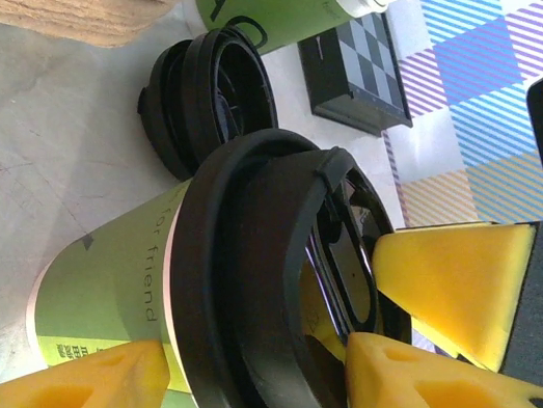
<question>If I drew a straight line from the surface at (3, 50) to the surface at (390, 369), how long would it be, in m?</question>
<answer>approx. 0.185m</answer>
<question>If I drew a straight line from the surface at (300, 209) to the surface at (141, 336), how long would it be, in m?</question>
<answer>approx. 0.049m</answer>
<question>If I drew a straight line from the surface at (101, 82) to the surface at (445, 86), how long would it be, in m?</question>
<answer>approx. 0.508m</answer>
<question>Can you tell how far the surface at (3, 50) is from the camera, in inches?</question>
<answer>approx. 6.4in</answer>
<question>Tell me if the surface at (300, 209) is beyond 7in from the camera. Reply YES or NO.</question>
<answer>NO</answer>
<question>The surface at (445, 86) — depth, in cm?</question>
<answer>approx. 57.6cm</answer>
